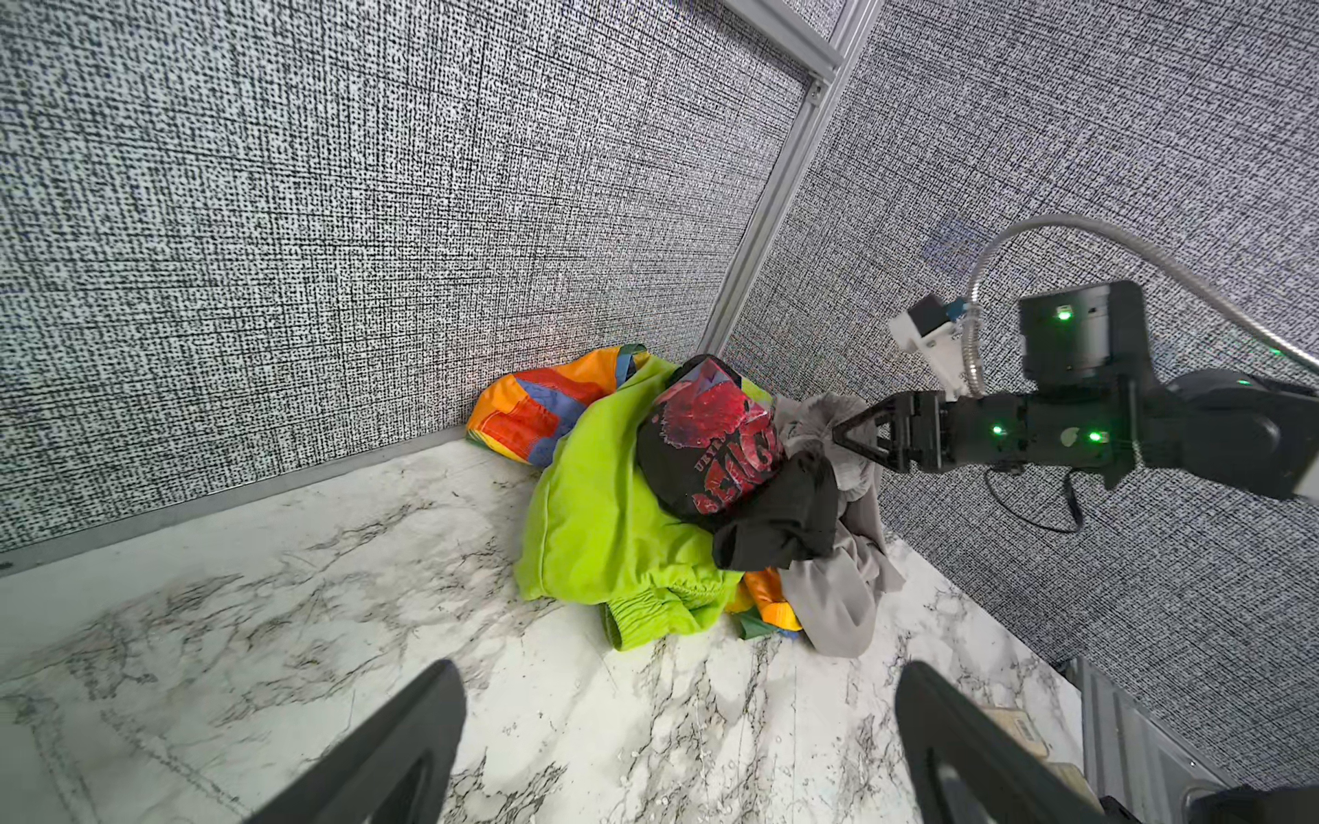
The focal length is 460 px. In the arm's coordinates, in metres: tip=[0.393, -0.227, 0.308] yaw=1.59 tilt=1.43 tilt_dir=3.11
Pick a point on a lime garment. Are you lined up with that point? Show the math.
Lime garment: at (606, 529)
Spot straight below the gripper: below the picture
Gap right in the picture: about 0.022 m
Gap up in the picture: about 0.236 m
Picture right, in the arm's axes = (cos(yaw), sin(yaw)) = (cos(1.59), sin(1.59)) = (-0.019, 1.000)
Picture up, in the arm's axes = (-sin(yaw), cos(yaw)) = (-1.000, -0.019)
Move = gap right * picture right + gap up * picture up = 0.022 * (-0.019, 1.000) + 0.236 * (-1.000, -0.019) = (-0.236, 0.018) m
Target = tip + move = (0.393, -0.227) + (-0.236, 0.018) = (0.157, -0.209) m
Distance to move = sqrt((-0.236)^2 + 0.018^2) = 0.237 m
Lined up (within 0.02 m)? 0.237 >= 0.02, so no
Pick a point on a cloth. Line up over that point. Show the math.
Cloth: at (712, 457)
Spot straight below the gripper: below the picture
Gap right in the picture: about 0.093 m
Gap up in the picture: about 0.269 m
Picture right, in the arm's axes = (cos(yaw), sin(yaw)) = (cos(1.59), sin(1.59)) = (-0.019, 1.000)
Picture up, in the arm's axes = (-sin(yaw), cos(yaw)) = (-1.000, -0.019)
Move = gap right * picture right + gap up * picture up = 0.093 * (-0.019, 1.000) + 0.269 * (-1.000, -0.019) = (-0.271, 0.088) m
Target = tip + move = (0.393, -0.227) + (-0.271, 0.088) = (0.122, -0.139) m
Distance to move = sqrt((-0.271)^2 + 0.088^2) = 0.285 m
Lined up to begin with (within 0.02 m)? 0.285 >= 0.02, so no
